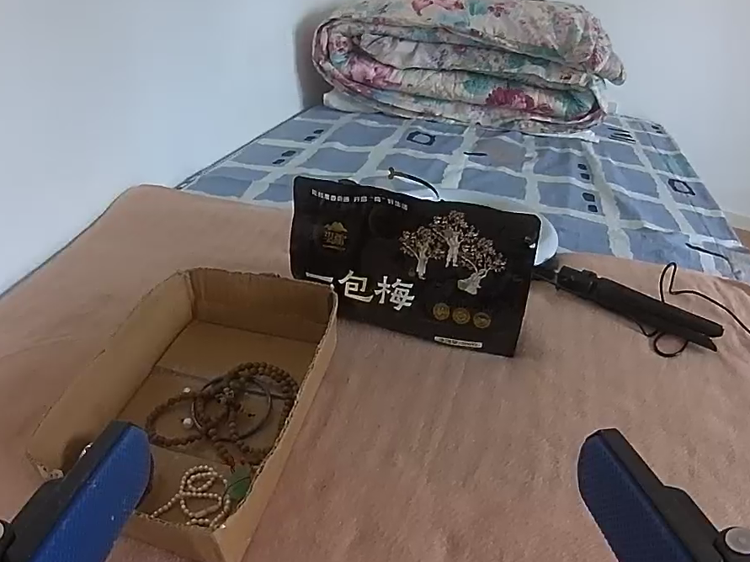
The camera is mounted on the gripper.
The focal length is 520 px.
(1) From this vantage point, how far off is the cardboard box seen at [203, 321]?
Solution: 0.517m
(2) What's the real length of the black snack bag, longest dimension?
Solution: 0.235m
